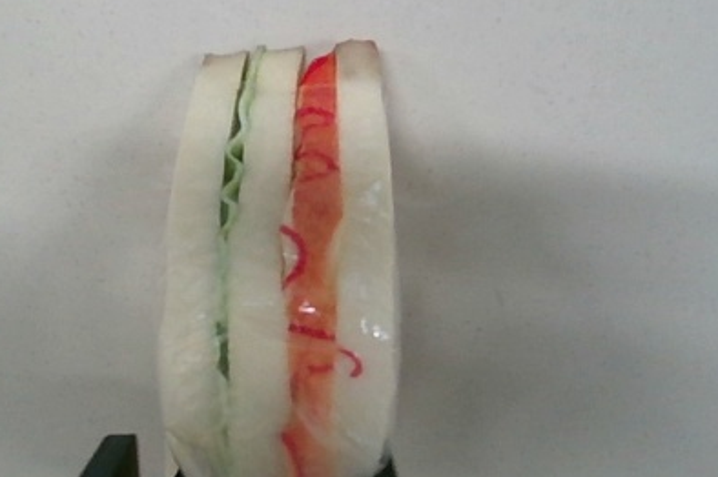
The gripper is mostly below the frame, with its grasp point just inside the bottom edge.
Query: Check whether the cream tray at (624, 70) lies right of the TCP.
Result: Yes.
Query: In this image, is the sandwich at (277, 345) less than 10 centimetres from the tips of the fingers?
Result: Yes.
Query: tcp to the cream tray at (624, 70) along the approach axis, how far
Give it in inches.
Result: Approximately 1.4 inches.
